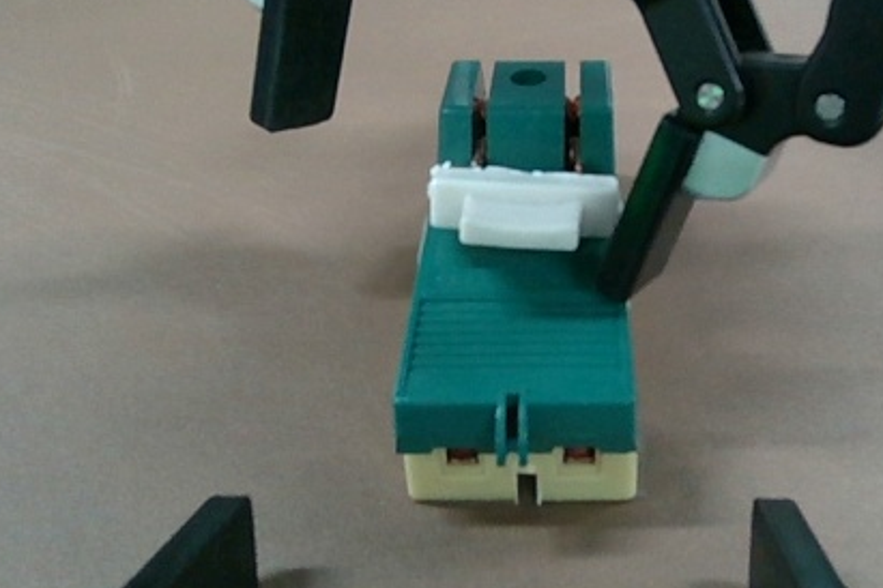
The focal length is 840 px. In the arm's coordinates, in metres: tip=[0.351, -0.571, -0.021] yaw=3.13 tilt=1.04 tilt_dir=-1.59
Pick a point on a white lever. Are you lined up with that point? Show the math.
White lever: pixel (525, 204)
Spot straight below the gripper: (504, 549)
Offset right in the picture ≈ 0.005 m
Offset up in the picture ≈ 0.039 m
Picture right, in the arm's axes = (cos(yaw), sin(yaw)) = (cos(3.13), sin(3.13)) = (-1.000, 0.012)
Picture up, in the arm's axes = (-sin(yaw), cos(yaw)) = (-0.012, -1.000)
Move = offset right × picture right + offset up × picture up = 0.005 × (-1.000, 0.012) + 0.039 × (-0.012, -1.000) = (-0.005, -0.039) m
Target = tip + move = (0.351, -0.571) + (-0.005, -0.039) = (0.346, -0.610) m
Length of the move = √((-0.005)² + (-0.039)²) = 0.039 m
Lined up (within 0.02 m)? 0.039 ≥ 0.02, so no
